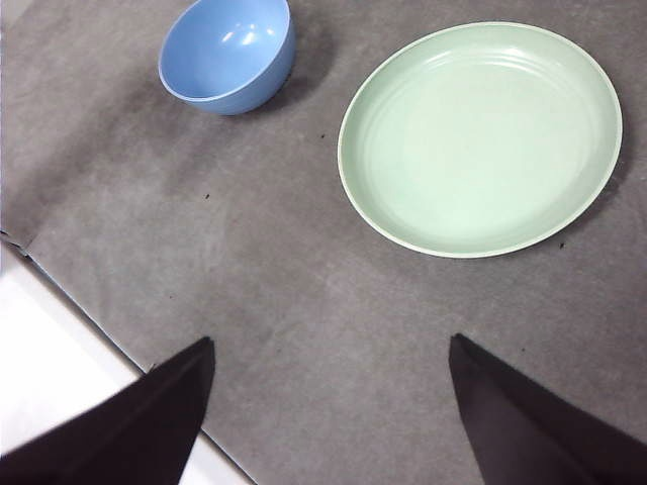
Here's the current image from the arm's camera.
width (the plate located at (480,136))	0.20 m.
point-to-point distance the bowl located at (229,53)–the plate located at (480,136)	0.28 m.
